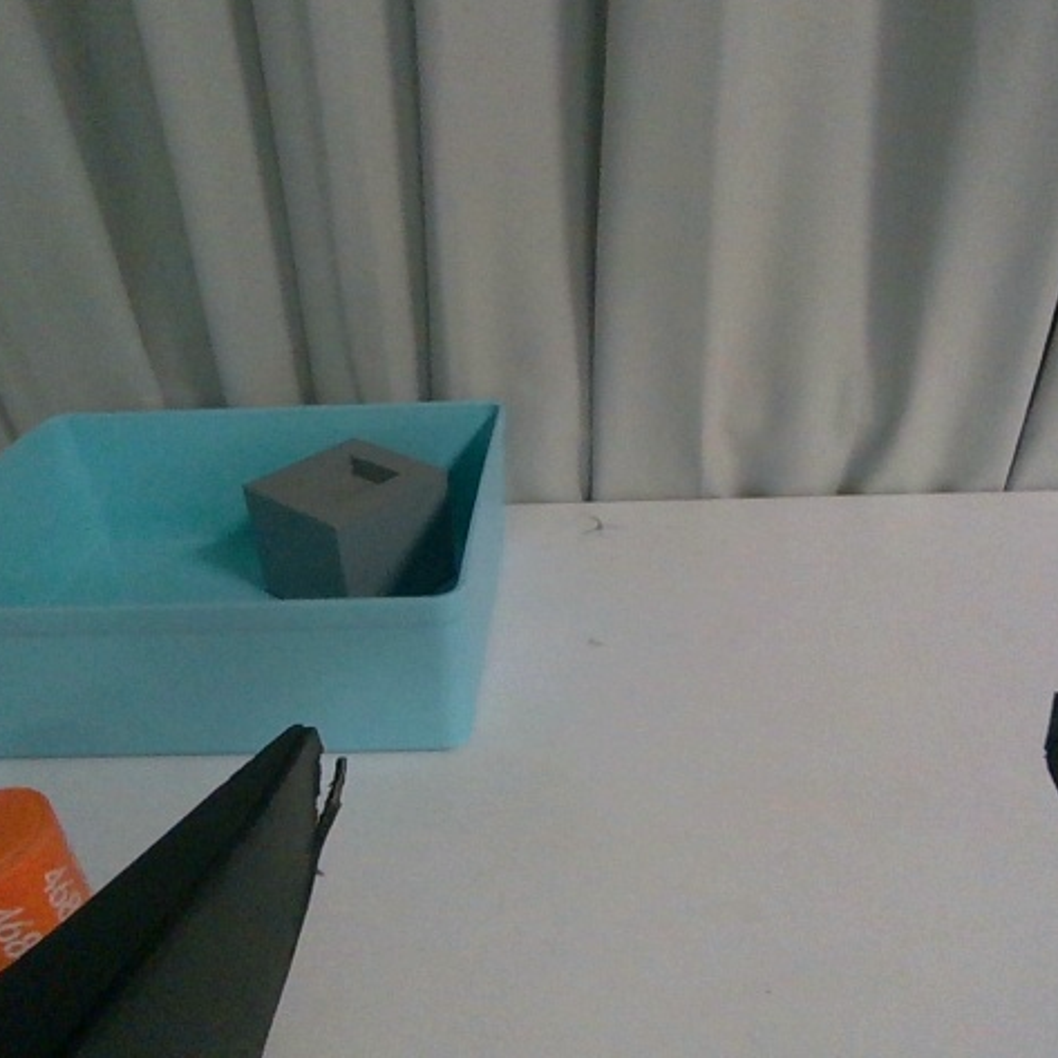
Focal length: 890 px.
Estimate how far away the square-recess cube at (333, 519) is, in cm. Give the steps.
True size ≈ 11.9 cm
Edges: (253, 525), (445, 512)
Size in pixels = √((445 - 253)² + (525 - 512)²) = 192 px
Depth = focal length × true size / size in pixels = 890 × 11.9 / 192 = 55.2 cm
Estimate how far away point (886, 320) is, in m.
0.62
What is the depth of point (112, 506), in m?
0.65
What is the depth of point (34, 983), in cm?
6.4
